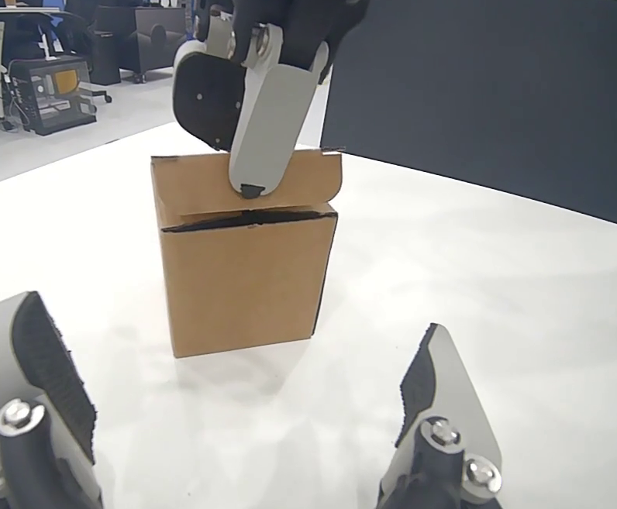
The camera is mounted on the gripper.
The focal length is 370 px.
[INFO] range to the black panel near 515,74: 88.8 cm
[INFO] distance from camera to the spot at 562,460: 17.9 cm
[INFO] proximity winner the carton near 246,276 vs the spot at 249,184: The spot at 249,184
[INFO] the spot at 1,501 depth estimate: 5.9 cm
